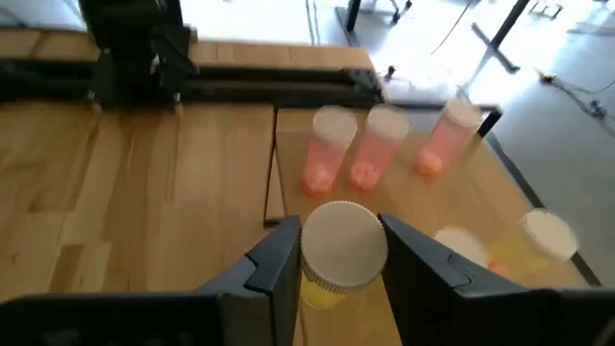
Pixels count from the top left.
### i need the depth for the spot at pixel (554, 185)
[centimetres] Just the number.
176.0

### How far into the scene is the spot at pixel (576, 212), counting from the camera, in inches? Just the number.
65.1

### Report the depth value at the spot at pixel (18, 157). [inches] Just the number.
14.3

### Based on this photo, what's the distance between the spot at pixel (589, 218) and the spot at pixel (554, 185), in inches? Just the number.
8.9

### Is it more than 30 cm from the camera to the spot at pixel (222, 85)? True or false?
true

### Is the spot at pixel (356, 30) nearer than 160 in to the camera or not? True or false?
true

